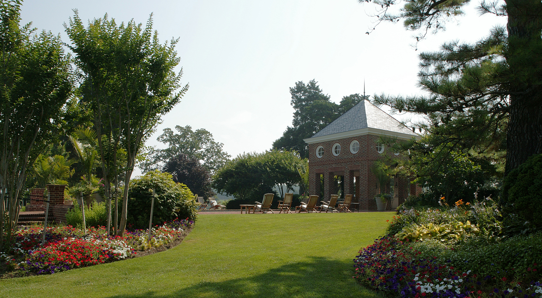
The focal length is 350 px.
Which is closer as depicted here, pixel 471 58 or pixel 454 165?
pixel 471 58

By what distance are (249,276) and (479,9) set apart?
6.13m

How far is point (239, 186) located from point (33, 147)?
2285 centimetres

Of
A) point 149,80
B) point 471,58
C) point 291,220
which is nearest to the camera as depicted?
point 471,58

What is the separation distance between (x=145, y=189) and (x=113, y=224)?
1839 mm

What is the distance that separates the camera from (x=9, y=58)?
6.63 meters

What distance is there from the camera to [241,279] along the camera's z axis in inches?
198

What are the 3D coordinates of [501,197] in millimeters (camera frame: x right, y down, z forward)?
(4105, 864, 6218)

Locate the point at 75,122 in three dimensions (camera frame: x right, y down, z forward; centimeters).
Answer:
(-440, -58, 803)

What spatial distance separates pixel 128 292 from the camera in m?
4.49

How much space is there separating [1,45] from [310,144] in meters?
20.7

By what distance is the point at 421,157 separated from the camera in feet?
22.9

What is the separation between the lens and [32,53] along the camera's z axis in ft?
21.7

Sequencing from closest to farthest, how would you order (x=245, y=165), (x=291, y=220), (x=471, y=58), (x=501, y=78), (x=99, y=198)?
1. (x=501, y=78)
2. (x=471, y=58)
3. (x=291, y=220)
4. (x=99, y=198)
5. (x=245, y=165)

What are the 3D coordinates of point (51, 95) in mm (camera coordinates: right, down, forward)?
(-4265, -1046, 6944)

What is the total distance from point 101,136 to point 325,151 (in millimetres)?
18124

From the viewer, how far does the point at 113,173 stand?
308 inches

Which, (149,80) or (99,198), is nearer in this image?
(149,80)

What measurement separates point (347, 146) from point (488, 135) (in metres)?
16.1

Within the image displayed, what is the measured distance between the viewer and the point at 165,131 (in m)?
54.6

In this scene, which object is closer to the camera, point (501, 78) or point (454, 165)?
point (501, 78)

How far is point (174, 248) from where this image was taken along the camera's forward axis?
25.8 ft

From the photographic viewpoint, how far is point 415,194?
902 inches
